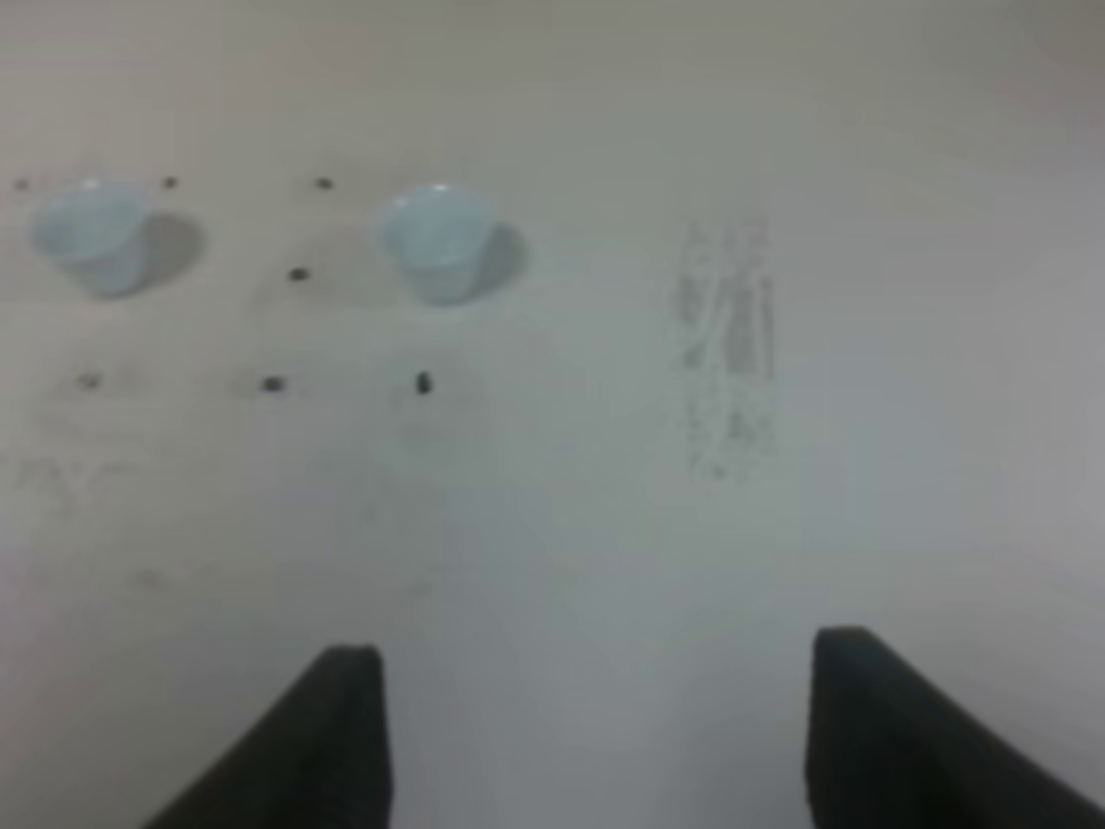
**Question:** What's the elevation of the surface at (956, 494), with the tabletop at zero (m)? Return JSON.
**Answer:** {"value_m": 0.000}

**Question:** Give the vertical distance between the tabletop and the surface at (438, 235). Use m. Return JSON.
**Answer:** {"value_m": 0.025}

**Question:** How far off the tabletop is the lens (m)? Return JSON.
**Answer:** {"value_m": 0.351}

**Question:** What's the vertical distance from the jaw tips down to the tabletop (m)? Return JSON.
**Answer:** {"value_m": 0.239}

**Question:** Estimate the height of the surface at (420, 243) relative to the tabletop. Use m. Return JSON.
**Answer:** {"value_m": 0.023}

